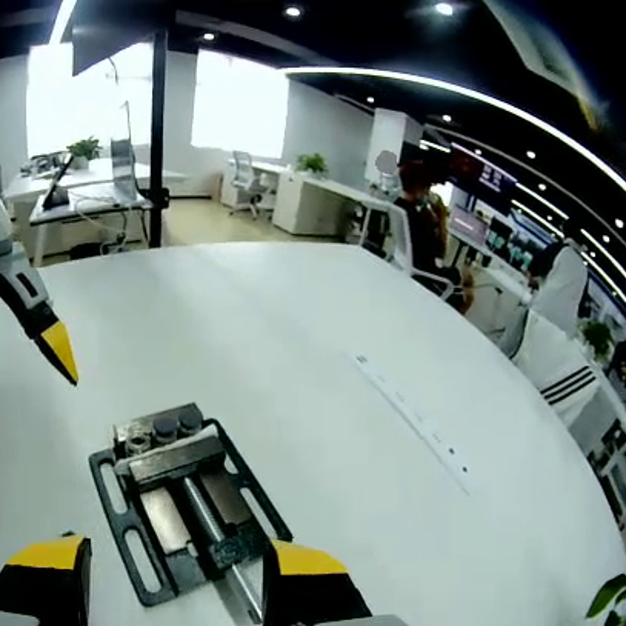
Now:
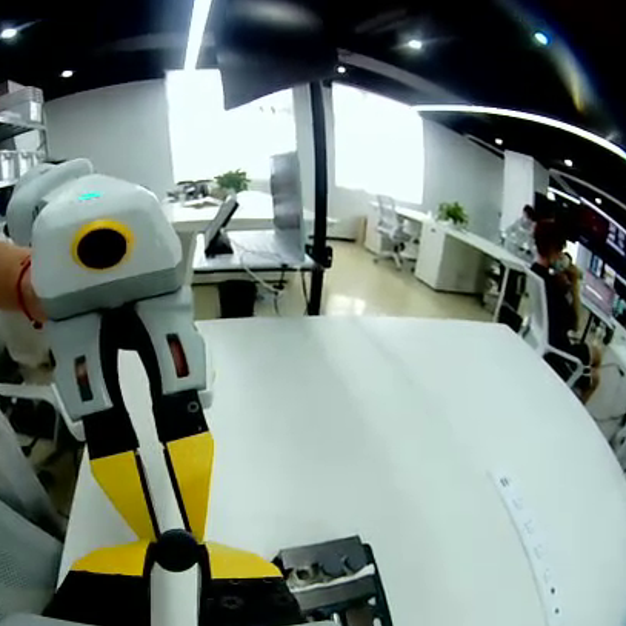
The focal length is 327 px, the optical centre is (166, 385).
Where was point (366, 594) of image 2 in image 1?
[216, 455]
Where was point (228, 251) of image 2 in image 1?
[65, 202]
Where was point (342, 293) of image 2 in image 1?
[196, 244]
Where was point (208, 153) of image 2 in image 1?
[62, 122]
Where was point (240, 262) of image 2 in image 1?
[75, 208]
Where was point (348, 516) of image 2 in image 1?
[189, 399]
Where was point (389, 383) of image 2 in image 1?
[224, 292]
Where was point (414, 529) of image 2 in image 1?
[264, 405]
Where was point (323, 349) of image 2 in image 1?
[157, 274]
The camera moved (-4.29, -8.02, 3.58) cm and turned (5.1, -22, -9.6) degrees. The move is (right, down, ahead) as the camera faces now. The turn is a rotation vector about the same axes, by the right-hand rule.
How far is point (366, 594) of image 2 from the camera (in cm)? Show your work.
Same point in image 1: (216, 455)
Lens distortion: too large to triangulate
Depth by eye: about 19.7 cm
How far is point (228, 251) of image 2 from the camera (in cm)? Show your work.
Same point in image 1: (65, 202)
Lens distortion: too large to triangulate
Depth by eye: about 73.1 cm
